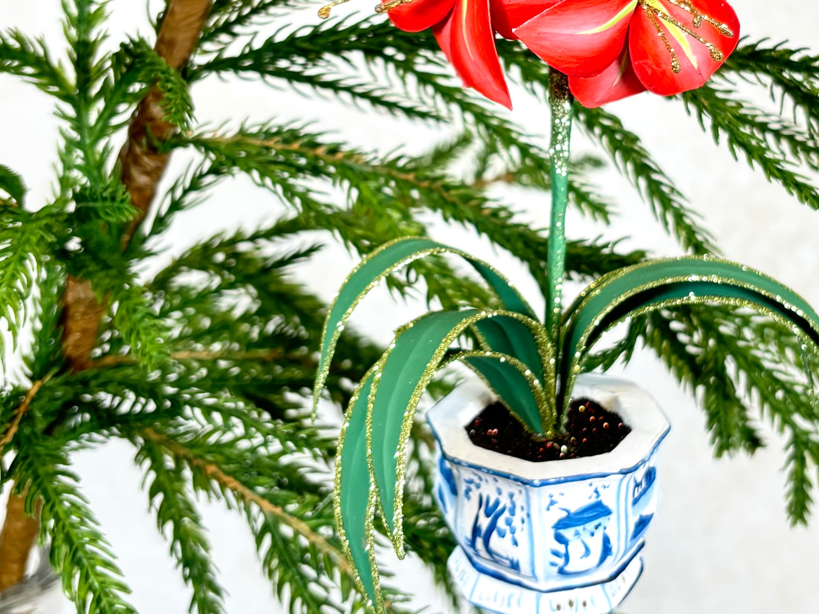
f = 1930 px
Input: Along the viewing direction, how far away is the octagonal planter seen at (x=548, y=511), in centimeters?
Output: 32.9 centimeters
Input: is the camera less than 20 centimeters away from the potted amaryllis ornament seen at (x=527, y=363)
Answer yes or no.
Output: no
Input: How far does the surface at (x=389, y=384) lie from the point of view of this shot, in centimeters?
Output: 30.4 centimeters
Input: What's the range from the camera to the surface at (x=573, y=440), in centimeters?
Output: 34.5 centimeters
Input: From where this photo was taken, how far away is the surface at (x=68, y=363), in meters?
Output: 0.393 meters
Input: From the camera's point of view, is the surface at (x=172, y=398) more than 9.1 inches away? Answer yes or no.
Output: yes
